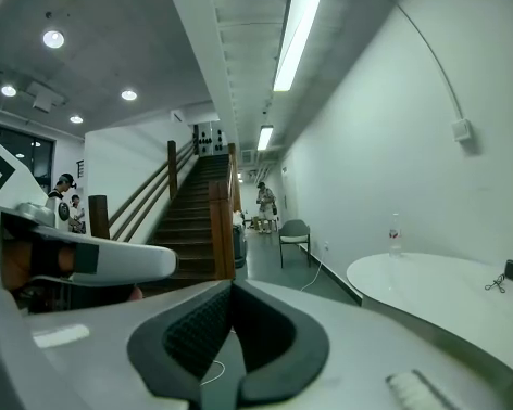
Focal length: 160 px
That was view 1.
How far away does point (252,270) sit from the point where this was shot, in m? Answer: 2.64
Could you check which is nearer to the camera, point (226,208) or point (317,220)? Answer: point (226,208)
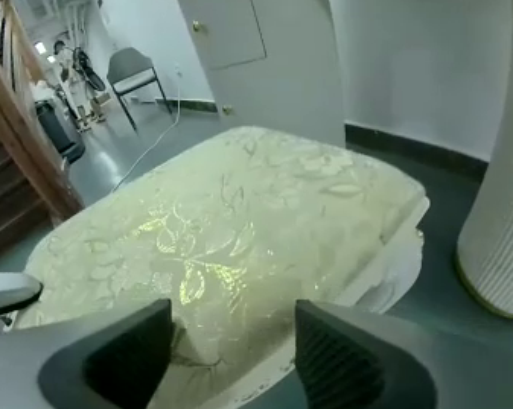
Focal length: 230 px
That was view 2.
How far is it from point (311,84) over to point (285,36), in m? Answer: 0.13
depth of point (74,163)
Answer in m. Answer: 1.99
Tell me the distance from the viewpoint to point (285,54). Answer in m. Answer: 0.47
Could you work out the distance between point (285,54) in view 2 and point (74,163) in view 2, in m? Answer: 2.52
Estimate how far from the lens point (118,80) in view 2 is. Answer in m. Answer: 1.77
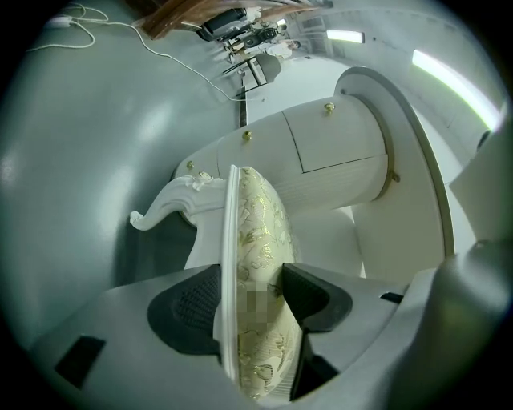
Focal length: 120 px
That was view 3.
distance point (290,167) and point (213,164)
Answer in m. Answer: 0.21
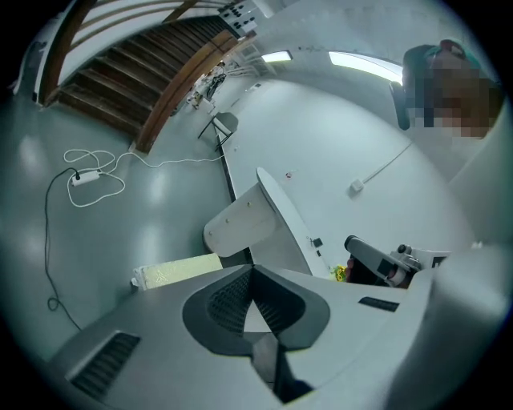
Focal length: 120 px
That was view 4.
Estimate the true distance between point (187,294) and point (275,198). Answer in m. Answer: 0.69
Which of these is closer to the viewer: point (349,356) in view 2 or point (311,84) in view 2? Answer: point (349,356) in view 2
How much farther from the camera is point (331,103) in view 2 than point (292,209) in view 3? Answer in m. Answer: 0.22
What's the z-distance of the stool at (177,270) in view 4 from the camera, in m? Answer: 0.38
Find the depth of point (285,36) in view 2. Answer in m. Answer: 0.44
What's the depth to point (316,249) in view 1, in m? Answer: 2.69
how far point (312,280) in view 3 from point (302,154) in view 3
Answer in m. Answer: 0.26
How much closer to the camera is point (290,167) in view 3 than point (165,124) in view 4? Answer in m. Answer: 1.21
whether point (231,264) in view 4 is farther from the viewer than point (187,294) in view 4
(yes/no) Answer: yes
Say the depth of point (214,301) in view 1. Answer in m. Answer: 0.08
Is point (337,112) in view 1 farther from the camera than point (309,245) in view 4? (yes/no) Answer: yes
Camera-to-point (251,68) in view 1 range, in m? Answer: 1.61
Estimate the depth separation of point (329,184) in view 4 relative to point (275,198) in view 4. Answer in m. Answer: 0.32
